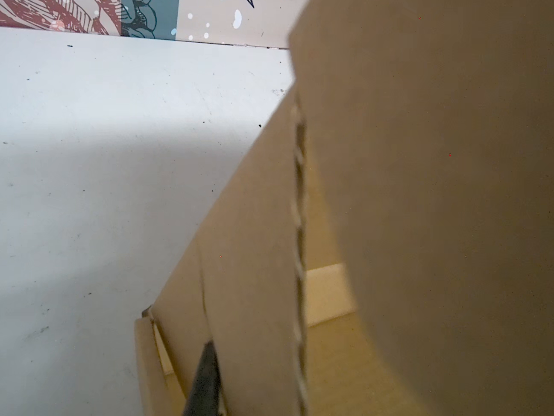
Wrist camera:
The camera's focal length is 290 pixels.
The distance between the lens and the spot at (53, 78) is 26.1 cm.
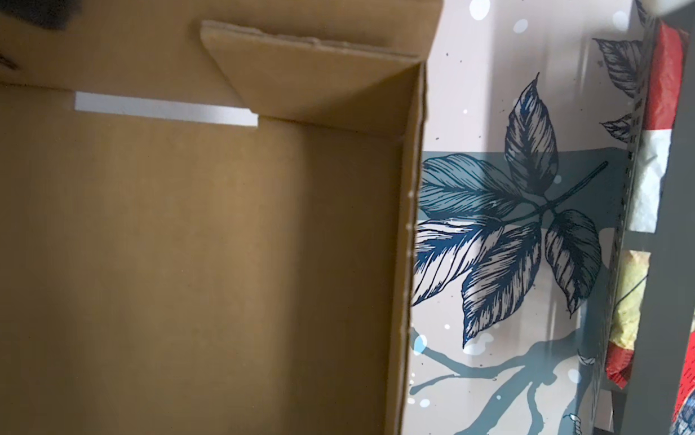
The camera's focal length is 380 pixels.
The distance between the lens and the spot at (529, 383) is 49.3 cm.
